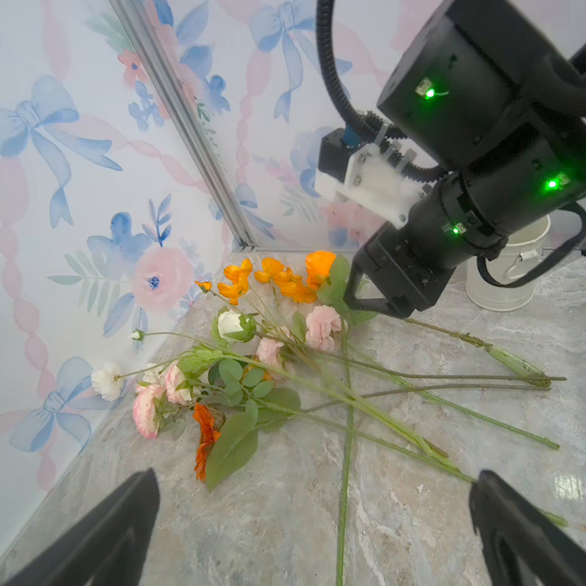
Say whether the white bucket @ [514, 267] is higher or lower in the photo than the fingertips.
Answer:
higher
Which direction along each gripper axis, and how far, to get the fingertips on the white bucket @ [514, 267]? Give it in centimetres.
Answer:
right by 26.1, down by 6.4, forward by 32.6
